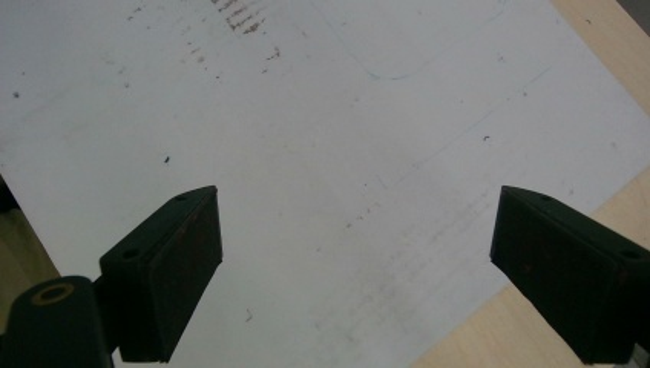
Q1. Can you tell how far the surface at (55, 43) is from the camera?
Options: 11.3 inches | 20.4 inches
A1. 11.3 inches

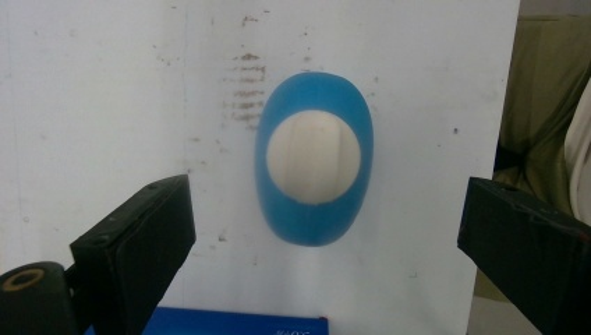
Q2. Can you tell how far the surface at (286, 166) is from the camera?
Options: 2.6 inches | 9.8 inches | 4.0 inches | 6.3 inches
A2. 4.0 inches

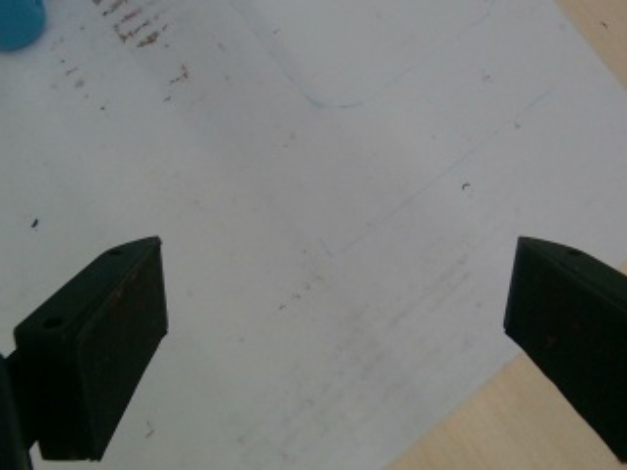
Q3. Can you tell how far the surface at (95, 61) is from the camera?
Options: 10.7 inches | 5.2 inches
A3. 10.7 inches

